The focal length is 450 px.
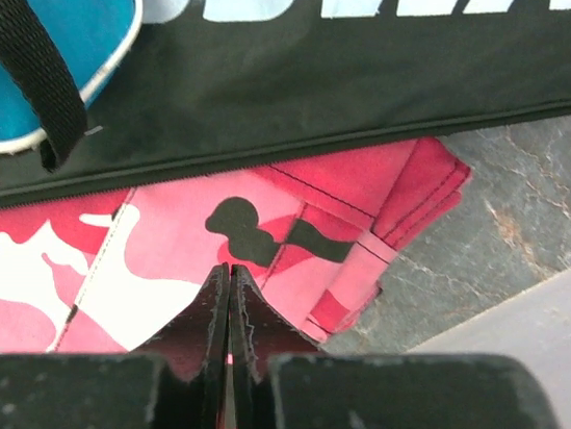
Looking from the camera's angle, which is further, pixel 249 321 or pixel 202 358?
pixel 249 321

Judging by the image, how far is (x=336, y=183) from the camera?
0.207m

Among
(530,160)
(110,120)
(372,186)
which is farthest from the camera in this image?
(530,160)

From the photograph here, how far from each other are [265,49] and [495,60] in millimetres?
93

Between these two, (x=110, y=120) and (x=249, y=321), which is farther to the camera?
(x=110, y=120)

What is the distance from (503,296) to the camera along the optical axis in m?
0.287

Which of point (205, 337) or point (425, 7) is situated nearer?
point (205, 337)

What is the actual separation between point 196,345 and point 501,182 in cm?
22.4

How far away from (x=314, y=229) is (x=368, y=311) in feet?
0.294

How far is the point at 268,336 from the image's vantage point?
0.086 metres

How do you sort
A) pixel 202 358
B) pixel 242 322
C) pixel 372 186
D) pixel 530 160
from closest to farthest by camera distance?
pixel 202 358 → pixel 242 322 → pixel 372 186 → pixel 530 160

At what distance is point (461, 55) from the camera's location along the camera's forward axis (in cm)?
18.9

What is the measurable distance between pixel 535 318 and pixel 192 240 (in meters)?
0.233

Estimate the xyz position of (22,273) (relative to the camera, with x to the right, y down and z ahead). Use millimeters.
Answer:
(-121, 27, 193)

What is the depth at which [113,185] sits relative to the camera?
18.5 cm

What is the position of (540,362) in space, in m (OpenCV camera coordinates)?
(0.155, 0.091, 0.291)

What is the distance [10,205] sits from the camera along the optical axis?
0.182 meters

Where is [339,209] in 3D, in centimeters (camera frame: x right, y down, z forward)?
(2.4, -0.2, 21.1)

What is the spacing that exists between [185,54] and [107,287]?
0.110 metres

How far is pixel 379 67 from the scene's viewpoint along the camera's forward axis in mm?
185

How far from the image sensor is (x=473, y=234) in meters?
0.266

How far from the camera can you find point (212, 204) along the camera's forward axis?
0.198 meters

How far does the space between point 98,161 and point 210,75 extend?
0.193 feet
